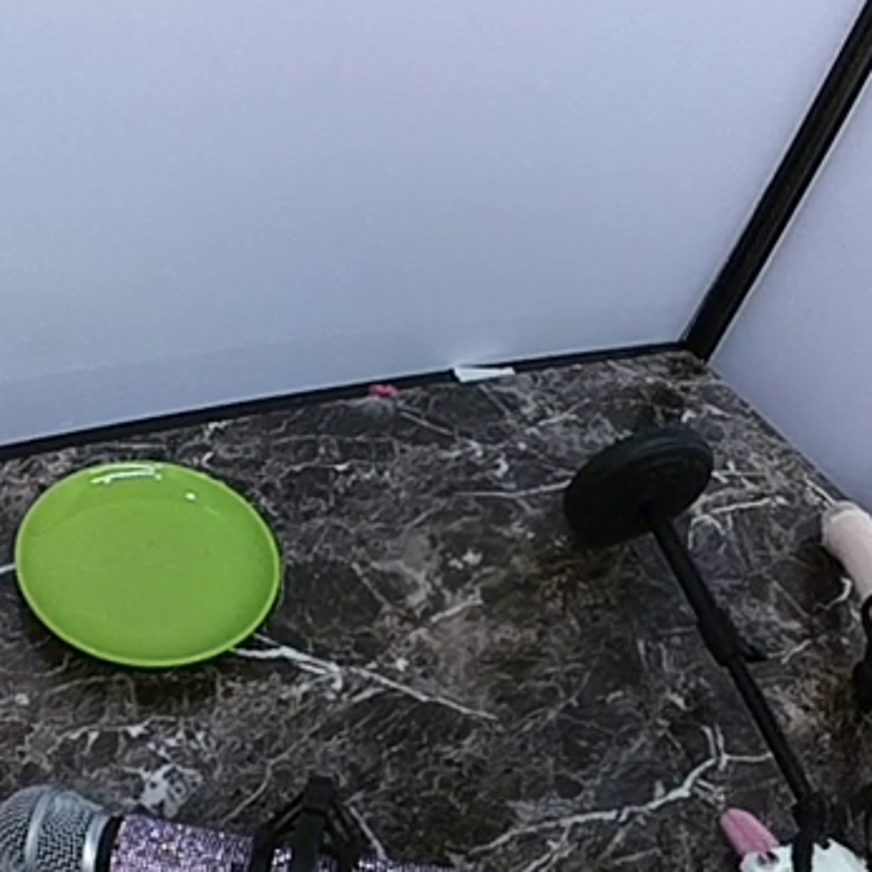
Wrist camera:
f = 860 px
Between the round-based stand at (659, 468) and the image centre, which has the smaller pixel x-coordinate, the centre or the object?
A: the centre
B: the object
A
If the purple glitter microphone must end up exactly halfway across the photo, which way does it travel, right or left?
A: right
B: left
A
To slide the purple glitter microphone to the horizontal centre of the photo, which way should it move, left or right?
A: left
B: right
B
